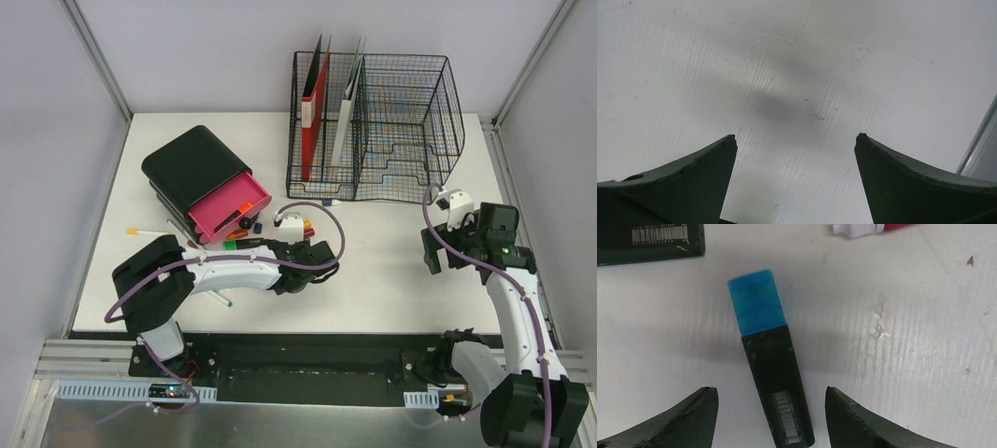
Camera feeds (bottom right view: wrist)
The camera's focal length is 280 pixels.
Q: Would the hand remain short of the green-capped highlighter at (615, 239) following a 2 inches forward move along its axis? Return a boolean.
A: True
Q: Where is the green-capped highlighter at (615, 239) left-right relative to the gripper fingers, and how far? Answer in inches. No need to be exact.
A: 4 left
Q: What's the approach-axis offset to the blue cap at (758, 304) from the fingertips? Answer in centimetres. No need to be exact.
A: 4
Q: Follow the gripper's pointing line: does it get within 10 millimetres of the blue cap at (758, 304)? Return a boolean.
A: False
